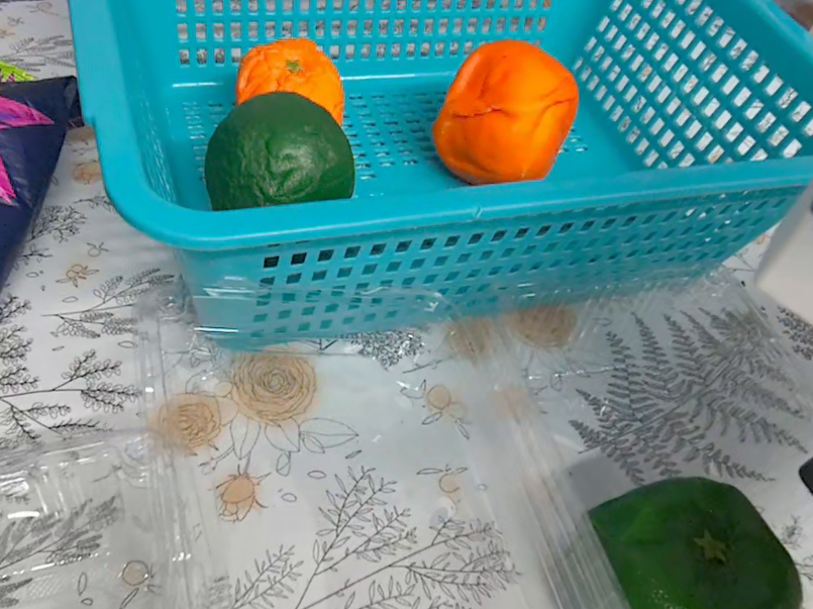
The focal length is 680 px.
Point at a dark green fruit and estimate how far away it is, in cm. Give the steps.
Pixel: (280, 150)
Opposite edges: (205, 156), (348, 141)
Span in pixels = sqrt((348 - 205)^2 + (156 - 141)^2) = 144 px
Physical span: about 6.5 cm
Depth = focal length * physical span / span in pixels = 680 * 6.5 / 144 = 30.7 cm
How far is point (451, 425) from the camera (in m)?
0.309
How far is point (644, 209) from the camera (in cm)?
28.3
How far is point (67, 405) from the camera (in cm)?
28.8
